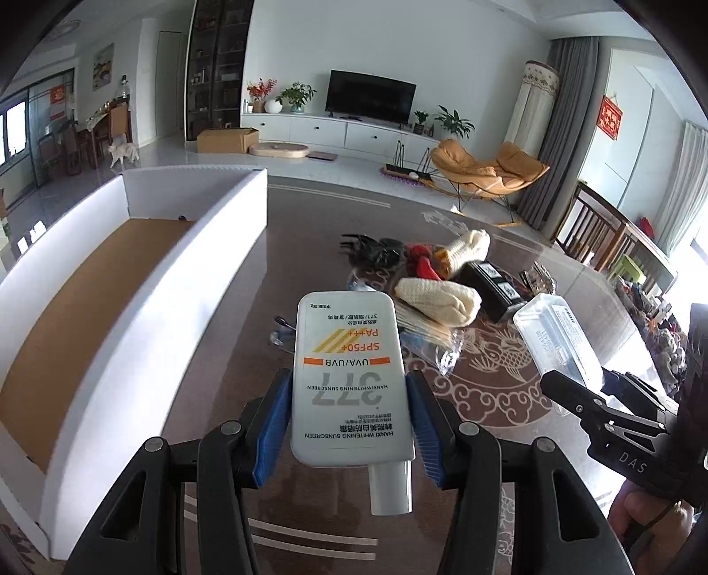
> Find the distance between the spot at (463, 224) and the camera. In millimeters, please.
548 mm.
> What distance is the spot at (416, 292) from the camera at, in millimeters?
297 mm.
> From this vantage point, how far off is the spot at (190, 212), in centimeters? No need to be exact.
38 cm.
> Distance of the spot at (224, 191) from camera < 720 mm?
Yes.
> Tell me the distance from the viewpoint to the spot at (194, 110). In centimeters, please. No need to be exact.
220 cm.
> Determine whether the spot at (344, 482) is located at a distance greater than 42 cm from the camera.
No.
